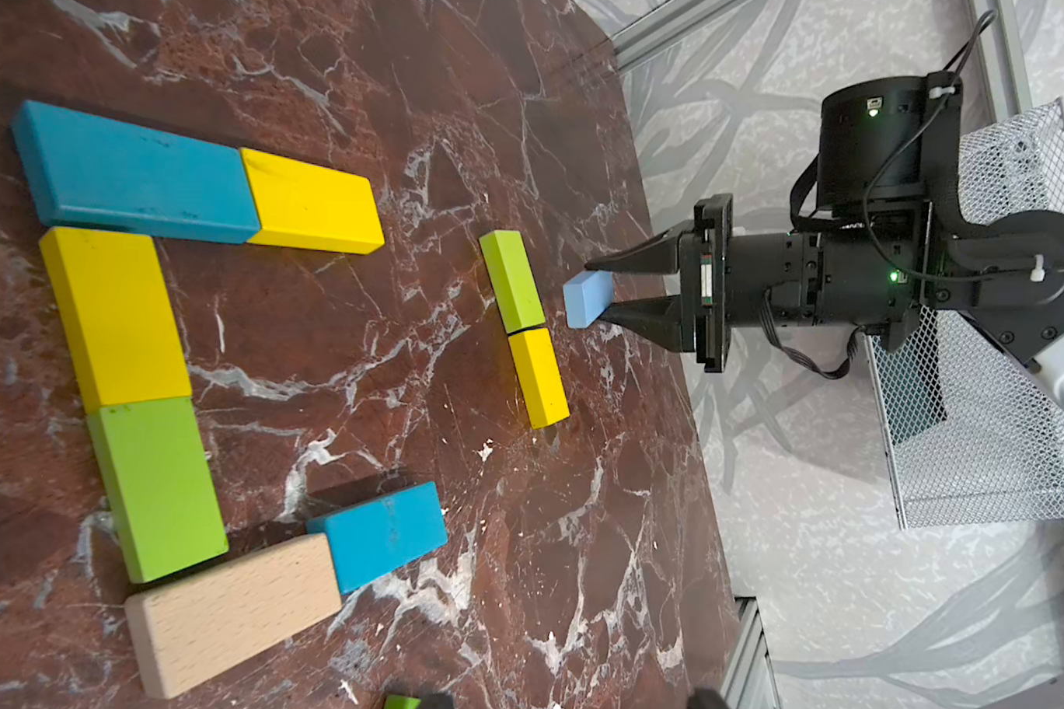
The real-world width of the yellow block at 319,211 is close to 0.035m.
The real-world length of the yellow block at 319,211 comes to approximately 0.055m.
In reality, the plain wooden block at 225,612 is 0.030m wide.
